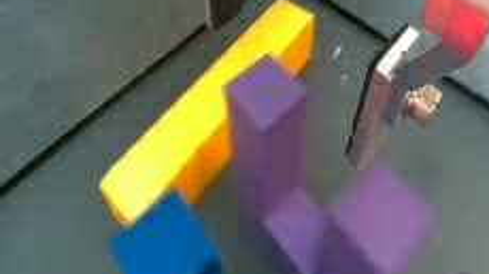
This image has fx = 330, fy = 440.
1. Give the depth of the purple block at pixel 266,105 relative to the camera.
I'd estimate 16.0 centimetres.
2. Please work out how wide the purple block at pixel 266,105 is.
It measures about 3.9 centimetres.
